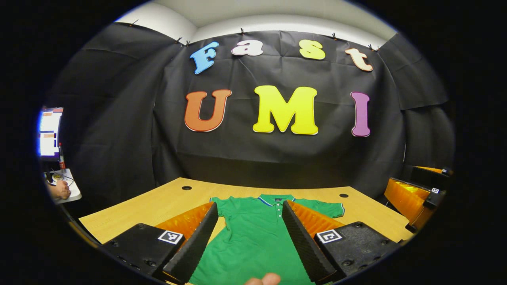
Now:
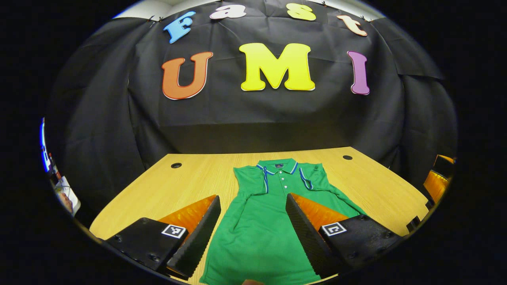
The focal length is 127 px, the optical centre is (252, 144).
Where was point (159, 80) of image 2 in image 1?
[183, 109]
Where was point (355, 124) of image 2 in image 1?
[356, 162]
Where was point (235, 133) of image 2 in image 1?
[243, 168]
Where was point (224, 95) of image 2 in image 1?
[238, 134]
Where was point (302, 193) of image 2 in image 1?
hidden
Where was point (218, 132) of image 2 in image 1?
[228, 165]
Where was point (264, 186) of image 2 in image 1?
[261, 213]
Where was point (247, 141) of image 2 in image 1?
[253, 177]
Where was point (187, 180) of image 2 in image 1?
[193, 202]
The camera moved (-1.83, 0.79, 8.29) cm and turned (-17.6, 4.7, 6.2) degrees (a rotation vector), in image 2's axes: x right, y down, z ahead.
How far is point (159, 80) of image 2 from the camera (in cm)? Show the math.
Same point in image 1: (183, 109)
Lens distortion: too large to triangulate
Depth by eye: about 48.4 cm
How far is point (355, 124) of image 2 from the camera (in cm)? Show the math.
Same point in image 1: (356, 162)
Lens distortion: too large to triangulate
Depth by eye: about 57.9 cm
